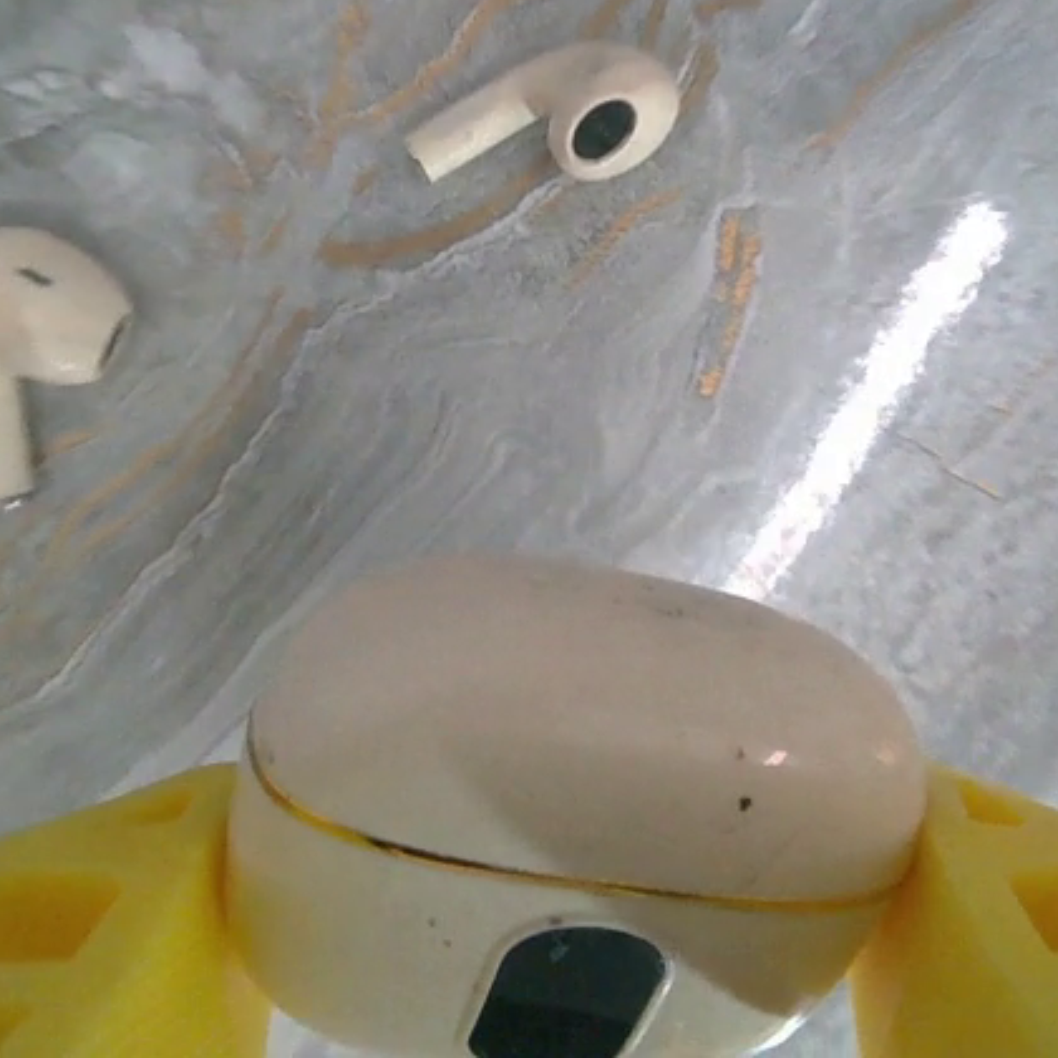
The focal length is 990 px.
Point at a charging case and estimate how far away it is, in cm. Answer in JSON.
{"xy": [565, 812], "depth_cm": 6.5}
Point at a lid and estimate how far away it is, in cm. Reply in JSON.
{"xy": [530, 716], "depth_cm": 6.5}
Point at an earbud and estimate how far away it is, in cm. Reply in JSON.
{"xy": [610, 99], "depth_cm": 10.2}
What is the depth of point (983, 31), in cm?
12.4
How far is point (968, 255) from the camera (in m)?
0.129
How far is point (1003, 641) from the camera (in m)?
0.141
